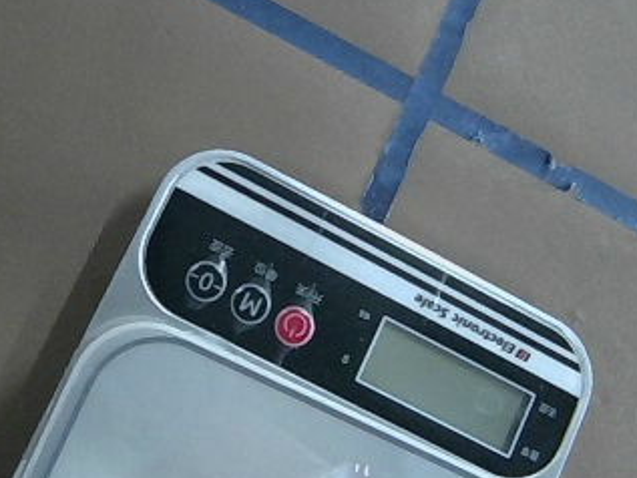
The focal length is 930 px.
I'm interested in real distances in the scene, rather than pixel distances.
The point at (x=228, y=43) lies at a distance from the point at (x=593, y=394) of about 16.8 cm.
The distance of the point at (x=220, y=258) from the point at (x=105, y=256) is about 3.8 cm.
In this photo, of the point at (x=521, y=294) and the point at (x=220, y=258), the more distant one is the point at (x=521, y=294).
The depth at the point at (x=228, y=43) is 29.5 cm.
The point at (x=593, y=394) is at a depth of 32.2 cm.
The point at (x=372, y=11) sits 31.0 cm from the camera.
